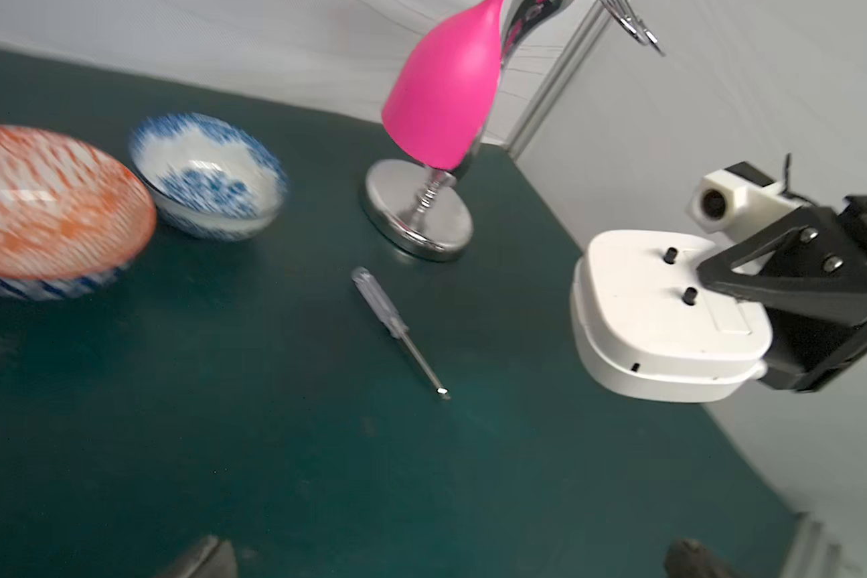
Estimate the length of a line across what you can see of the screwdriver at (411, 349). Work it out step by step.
Physical size ≈ 14.5 cm
Edge pixels: (356, 269), (445, 399)
Apparent size = √((445 - 356)² + (399 - 269)²) = 158 px
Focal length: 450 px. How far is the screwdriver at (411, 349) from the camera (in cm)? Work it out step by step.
Depth = focal length × physical size / apparent size = 450 × 14.5 / 158 = 41.3 cm
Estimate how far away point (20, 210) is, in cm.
28.0
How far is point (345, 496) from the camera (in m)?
0.306
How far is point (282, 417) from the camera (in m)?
0.317
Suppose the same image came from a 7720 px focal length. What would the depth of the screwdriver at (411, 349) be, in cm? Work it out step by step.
Depth = focal length × physical size / apparent size = 7720 × 14.5 / 158 = 708.5 cm
